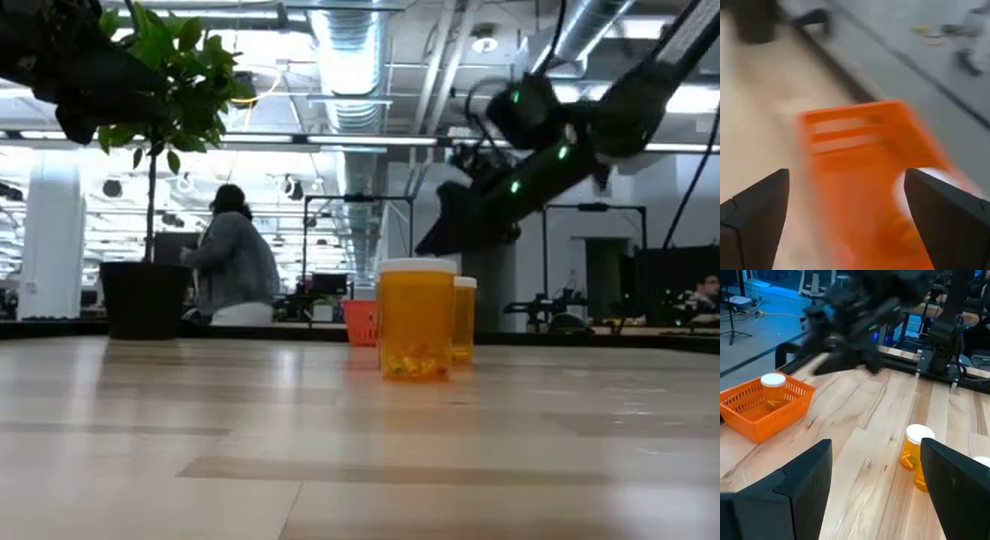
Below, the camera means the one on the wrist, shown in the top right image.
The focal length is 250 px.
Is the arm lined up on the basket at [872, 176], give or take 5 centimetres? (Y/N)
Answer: N
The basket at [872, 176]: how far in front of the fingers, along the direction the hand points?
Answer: Around 4.9 inches forward.
